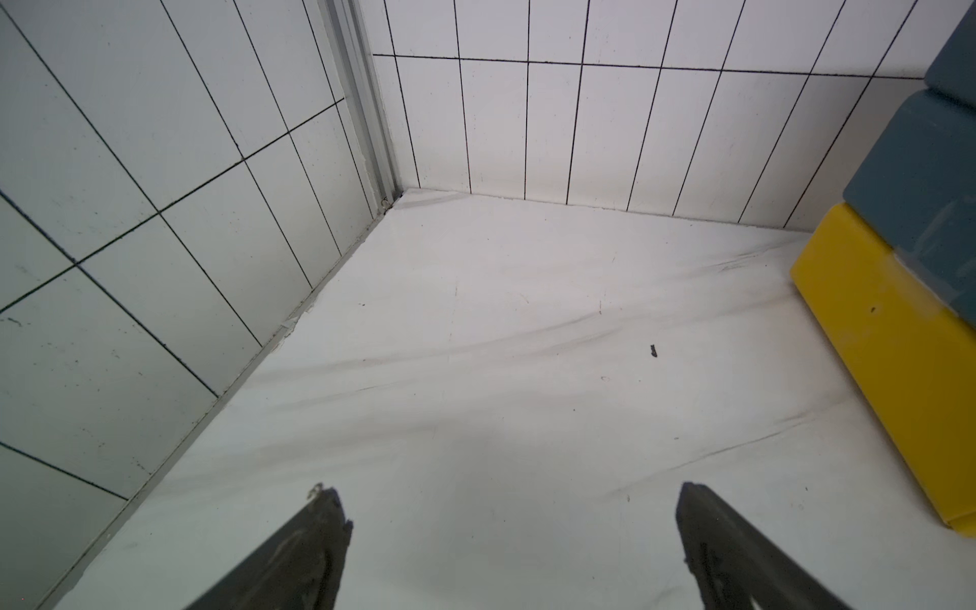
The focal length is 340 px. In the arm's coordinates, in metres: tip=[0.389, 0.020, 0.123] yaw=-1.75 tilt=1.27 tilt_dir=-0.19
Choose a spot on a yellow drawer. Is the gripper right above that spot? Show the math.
Yellow drawer: pixel (888, 369)
Where the gripper would land: (499, 580)
Offset right in the picture ≈ 0.250 m
Offset up in the picture ≈ 0.096 m
Picture right, in the arm's axes = (cos(yaw), sin(yaw)) = (cos(-1.75), sin(-1.75)) = (-0.178, -0.984)
Picture up, in the arm's axes = (-sin(yaw), cos(yaw)) = (0.984, -0.178)
Move = offset right × picture right + offset up × picture up = 0.250 × (-0.178, -0.984) + 0.096 × (0.984, -0.178) = (0.050, -0.263) m
New position = tip + move = (0.389, 0.020) + (0.050, -0.263) = (0.439, -0.243) m
Distance to move = √(0.050² + (-0.263)²) = 0.268 m
Lined up (within 0.02 m)? 0.268 ≥ 0.02, so no
